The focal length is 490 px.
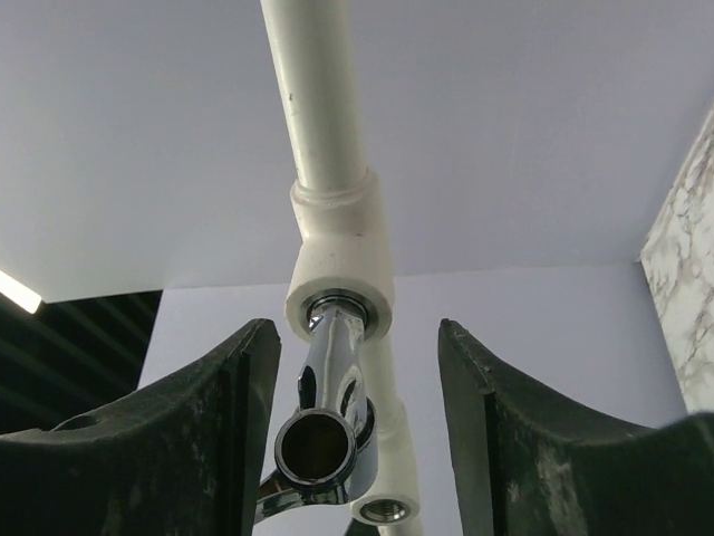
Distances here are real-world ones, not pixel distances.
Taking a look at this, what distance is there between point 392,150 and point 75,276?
700 mm

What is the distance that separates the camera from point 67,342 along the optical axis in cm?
230.8

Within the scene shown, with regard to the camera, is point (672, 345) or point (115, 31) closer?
point (115, 31)

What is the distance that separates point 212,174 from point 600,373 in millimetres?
693

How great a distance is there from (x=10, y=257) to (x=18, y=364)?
146.1 centimetres

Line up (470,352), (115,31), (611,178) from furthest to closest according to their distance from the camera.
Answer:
1. (611,178)
2. (115,31)
3. (470,352)

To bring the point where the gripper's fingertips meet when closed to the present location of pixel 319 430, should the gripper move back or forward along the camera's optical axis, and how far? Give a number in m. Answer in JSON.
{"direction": "back", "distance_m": 0.034}

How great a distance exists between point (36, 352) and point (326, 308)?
97.23 inches

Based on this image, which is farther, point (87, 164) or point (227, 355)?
point (87, 164)

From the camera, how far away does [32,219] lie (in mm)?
820

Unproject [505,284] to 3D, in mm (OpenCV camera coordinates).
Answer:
(280, 31, 899)

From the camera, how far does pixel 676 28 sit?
50.7 centimetres

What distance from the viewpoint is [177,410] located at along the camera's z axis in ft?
0.269

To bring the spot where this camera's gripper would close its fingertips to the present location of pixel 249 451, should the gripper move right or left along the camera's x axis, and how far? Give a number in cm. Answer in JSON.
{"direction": "left", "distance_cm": 2.6}

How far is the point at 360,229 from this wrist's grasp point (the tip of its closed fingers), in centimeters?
4.1

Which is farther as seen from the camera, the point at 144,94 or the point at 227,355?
the point at 144,94

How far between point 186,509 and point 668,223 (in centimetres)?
80.9

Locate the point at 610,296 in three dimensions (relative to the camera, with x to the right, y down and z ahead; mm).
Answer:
(457, 51, 850)

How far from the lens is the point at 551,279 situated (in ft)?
2.911

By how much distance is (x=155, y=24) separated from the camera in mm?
527

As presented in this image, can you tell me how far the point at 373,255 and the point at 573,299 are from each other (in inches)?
31.24

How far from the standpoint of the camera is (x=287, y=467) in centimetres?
11.1

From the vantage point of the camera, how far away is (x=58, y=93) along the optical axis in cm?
60.4

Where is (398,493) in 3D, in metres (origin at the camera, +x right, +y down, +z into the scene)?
(0.022, 0.118, 0.251)

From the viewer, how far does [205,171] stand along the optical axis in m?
0.716

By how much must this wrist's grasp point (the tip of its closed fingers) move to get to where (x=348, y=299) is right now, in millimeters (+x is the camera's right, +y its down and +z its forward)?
(-3, -9, 12)

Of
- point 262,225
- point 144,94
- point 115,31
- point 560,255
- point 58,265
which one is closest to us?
point 115,31
